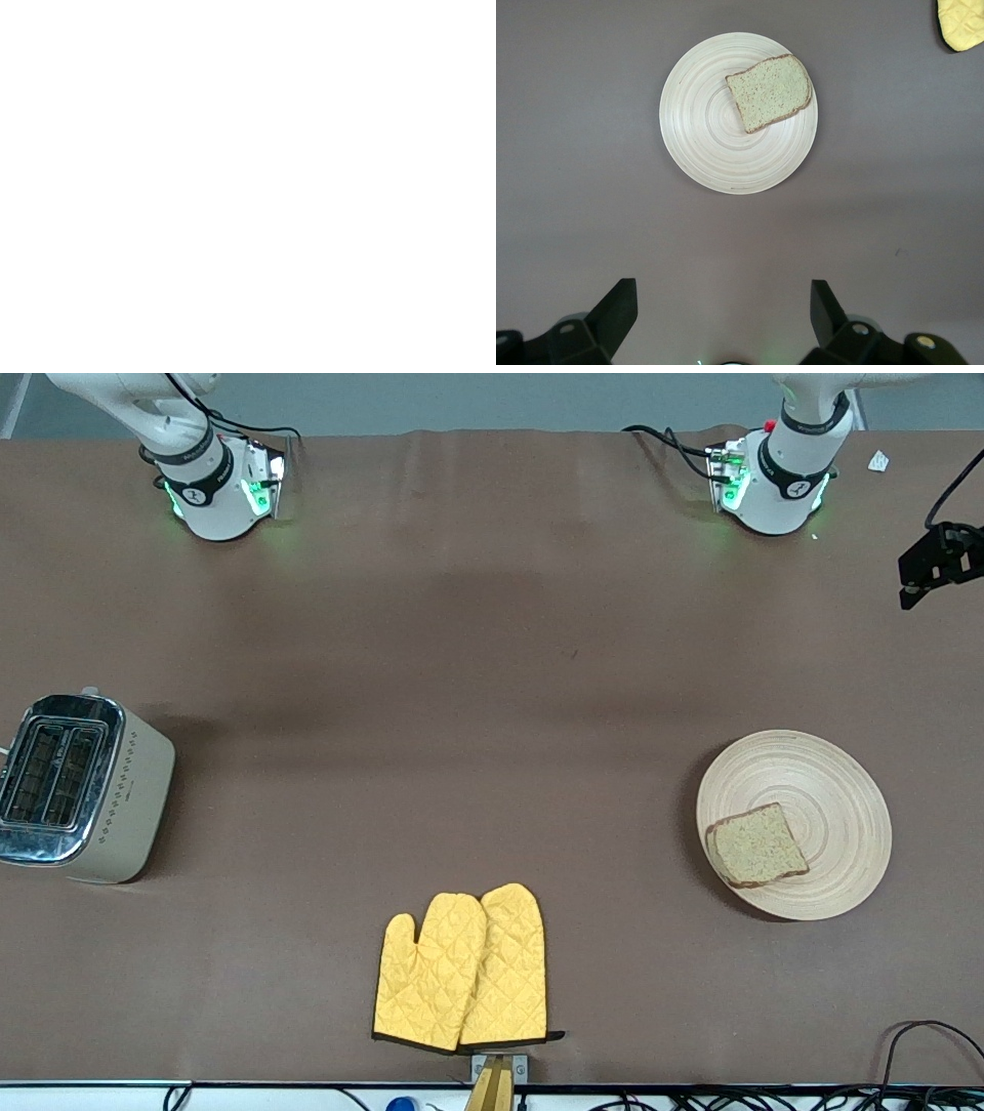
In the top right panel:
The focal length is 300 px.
Quick check: width of the toast at column 769, row 93?
A. 8cm B. 14cm
B
What depth would a depth sensor at the camera report for the toast at column 769, row 93?
A. 55cm B. 27cm
A
